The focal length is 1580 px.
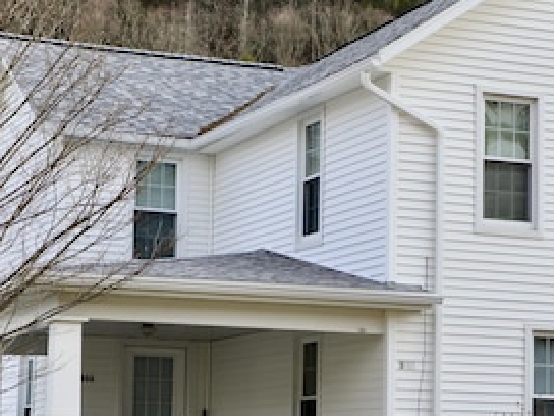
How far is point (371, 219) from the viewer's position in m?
18.5

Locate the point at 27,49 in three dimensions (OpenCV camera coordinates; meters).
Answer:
(-2.16, -1.36, 13.68)

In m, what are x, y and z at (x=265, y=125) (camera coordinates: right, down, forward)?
(-0.15, -1.08, 20.78)

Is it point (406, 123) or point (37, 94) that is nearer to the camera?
point (37, 94)

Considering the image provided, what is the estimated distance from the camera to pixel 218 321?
672 inches

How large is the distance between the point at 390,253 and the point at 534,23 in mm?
3458

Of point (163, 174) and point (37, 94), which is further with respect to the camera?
point (163, 174)

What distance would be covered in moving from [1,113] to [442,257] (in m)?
6.36

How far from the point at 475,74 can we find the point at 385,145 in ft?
4.86

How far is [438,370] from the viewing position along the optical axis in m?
18.0

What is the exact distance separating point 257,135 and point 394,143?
360cm

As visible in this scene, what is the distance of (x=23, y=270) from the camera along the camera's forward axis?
1329 centimetres

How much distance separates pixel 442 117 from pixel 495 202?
1228 mm

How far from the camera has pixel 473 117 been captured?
1864cm

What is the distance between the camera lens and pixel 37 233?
58.5 feet

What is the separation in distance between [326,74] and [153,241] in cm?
358

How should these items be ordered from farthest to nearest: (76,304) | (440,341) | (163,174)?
(163,174) → (440,341) → (76,304)

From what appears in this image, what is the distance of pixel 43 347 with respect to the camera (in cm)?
1880

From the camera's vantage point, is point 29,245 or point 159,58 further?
point 159,58

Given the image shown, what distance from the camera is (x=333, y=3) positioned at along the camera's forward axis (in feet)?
210

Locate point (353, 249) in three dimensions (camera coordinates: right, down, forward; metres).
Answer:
(0.91, 0.50, 18.81)

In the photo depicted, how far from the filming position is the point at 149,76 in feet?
78.4

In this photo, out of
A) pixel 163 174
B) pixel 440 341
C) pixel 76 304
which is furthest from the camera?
pixel 163 174
